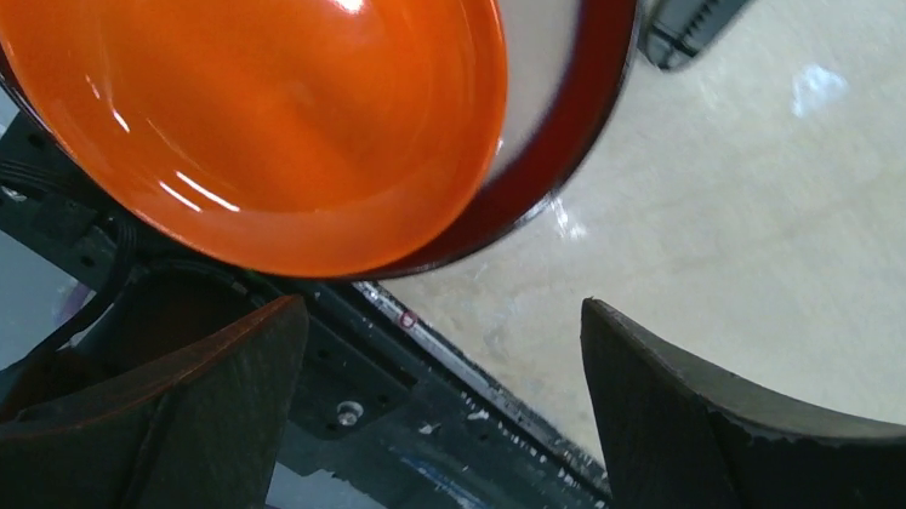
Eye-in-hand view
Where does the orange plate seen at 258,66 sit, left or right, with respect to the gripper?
left
